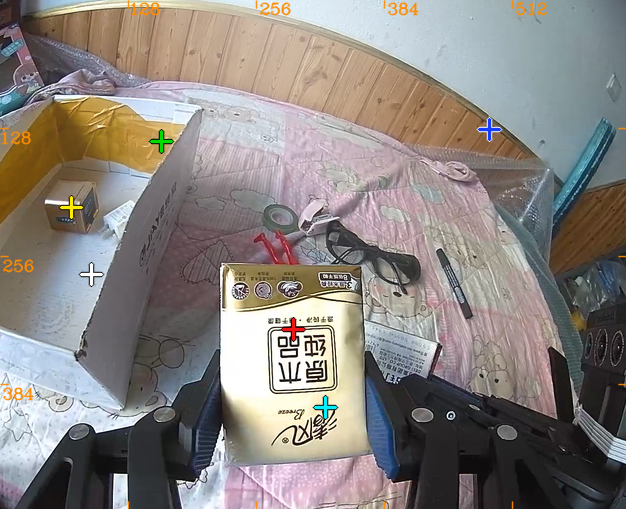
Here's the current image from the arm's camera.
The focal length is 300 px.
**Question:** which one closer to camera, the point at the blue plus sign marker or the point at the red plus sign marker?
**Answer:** point at the red plus sign marker

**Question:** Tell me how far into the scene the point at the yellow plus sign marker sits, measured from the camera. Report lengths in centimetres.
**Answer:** 24.1

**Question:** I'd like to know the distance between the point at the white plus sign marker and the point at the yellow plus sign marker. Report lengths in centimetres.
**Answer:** 7.9

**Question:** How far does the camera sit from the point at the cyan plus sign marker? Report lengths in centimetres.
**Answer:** 9.3

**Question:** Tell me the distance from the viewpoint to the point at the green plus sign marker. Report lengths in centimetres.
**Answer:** 32.9

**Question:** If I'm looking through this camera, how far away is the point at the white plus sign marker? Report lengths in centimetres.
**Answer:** 24.8

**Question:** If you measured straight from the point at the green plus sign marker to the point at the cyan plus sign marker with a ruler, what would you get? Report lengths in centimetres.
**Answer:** 36.7

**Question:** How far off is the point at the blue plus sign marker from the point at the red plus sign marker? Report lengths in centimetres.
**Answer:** 93.2

